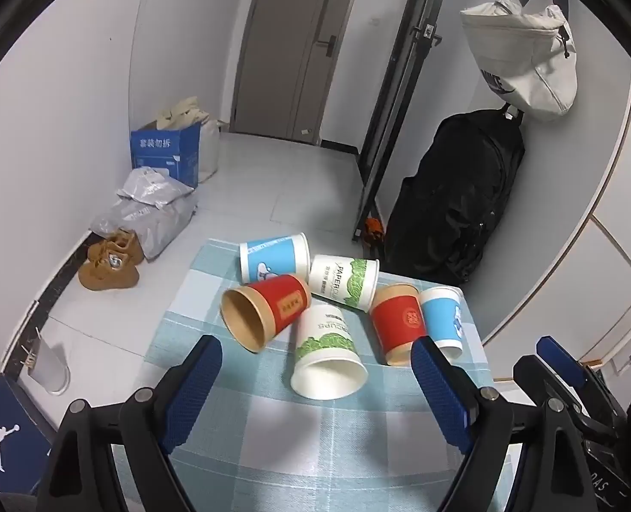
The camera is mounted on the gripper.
<question>Figure out whether the black backpack at (457, 202) or pixel (230, 344) is nearer the camera. Tell me briefly.</question>
<answer>Pixel (230, 344), by the look of it.</answer>
<question>Answer this for the image: the blue cup at (444, 322) closer to the camera than the blue box at (166, 151)? (Y/N)</question>
<answer>Y</answer>
<question>For this image, determine the depth of the red cup at (269, 313). Tell me briefly.</question>
<answer>Its depth is about 23.1 centimeters.</answer>
<question>I'm trying to figure out how much farther back pixel (209, 155) is than pixel (520, 137). Any idea? Tell me briefly.</question>
<answer>Pixel (209, 155) sits 91.5 centimeters further back.</answer>
<question>what is distance of the blue checked tablecloth at (316, 442) to the camera
Tell me briefly.</question>
<answer>19.5 centimeters.</answer>
<question>Which has more distance from the camera: pixel (230, 425) or the white-green cup at (344, 281)? Tell me briefly.</question>
<answer>The white-green cup at (344, 281) is further away.</answer>
